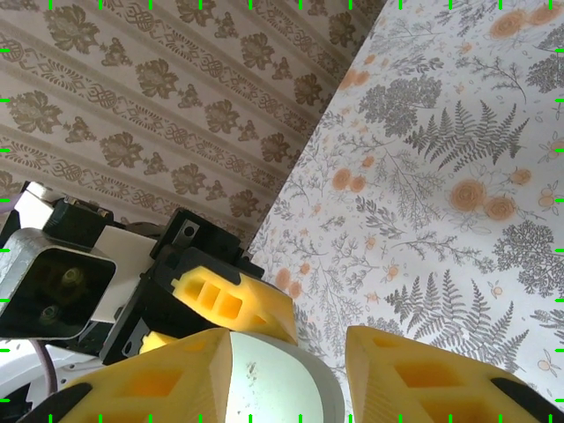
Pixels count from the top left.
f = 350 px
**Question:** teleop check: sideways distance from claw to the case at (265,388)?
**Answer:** Left: 0.8 cm.

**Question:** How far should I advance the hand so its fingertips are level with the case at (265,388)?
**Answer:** 1.4 cm.

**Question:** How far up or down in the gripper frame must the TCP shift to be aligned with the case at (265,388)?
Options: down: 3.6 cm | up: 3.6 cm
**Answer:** down: 3.6 cm

